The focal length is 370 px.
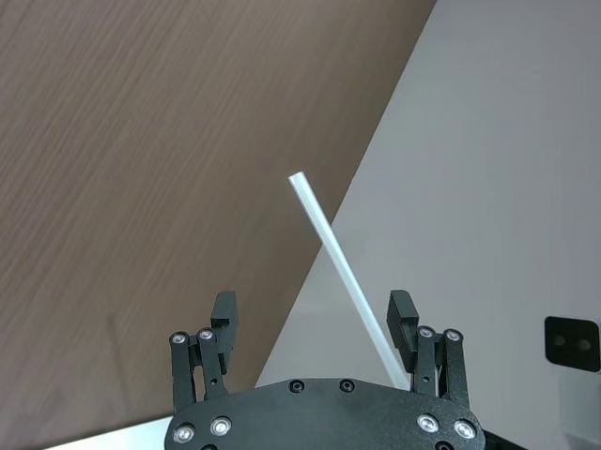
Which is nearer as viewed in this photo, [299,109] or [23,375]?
[23,375]

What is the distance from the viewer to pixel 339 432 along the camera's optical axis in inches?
4.17

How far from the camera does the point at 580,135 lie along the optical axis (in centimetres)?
52.1

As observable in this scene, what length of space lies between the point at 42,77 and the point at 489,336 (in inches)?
24.00

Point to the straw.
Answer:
[340,265]

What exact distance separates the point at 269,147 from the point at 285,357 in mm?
450

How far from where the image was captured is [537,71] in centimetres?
56.9

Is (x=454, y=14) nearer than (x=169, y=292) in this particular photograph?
No

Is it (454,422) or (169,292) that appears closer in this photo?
(454,422)

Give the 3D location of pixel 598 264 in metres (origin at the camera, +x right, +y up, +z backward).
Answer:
(0.397, -0.050, -0.485)

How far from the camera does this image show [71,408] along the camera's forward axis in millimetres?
387

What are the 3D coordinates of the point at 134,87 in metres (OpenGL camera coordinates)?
(-0.141, 0.119, -0.313)

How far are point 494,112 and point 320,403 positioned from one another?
2.050 feet

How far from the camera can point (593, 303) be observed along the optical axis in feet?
1.583

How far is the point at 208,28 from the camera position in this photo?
1.158 ft

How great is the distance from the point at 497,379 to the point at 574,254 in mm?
207

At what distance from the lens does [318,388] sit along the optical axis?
0.120m

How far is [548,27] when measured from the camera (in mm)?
571
